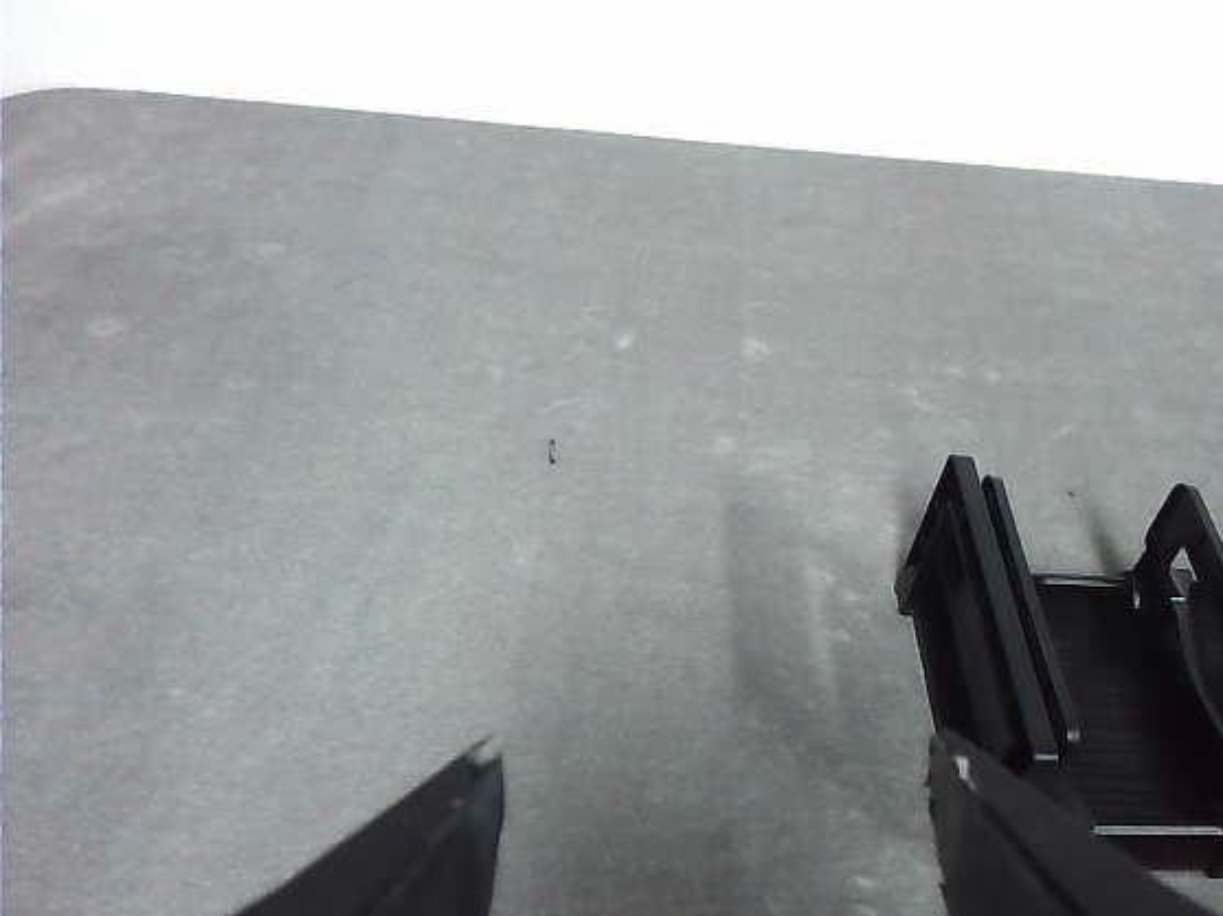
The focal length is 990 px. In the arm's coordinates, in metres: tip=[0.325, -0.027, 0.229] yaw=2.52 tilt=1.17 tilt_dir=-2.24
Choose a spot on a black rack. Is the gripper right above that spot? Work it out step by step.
Black rack: at (1186, 682)
Where the gripper would land: below the image
Error right in the image ≈ 0.185 m
Error up in the image ≈ 0.155 m
Image right, in the arm's axes = (cos(yaw), sin(yaw)) = (cos(2.52), sin(2.52)) = (-0.813, 0.582)
Image up, in the arm's axes = (-sin(yaw), cos(yaw)) = (-0.582, -0.813)
Move = error right × image right + error up × image up = 0.185 × (-0.813, 0.582) + 0.155 × (-0.582, -0.813) = (-0.241, -0.018) m
New position = tip + move = (0.325, -0.027) + (-0.241, -0.018) = (0.084, -0.045) m
Distance to move = √((-0.241)² + (-0.018)²) = 0.242 m
Lined up (within 0.02 m)? 0.242 ≥ 0.02, so no
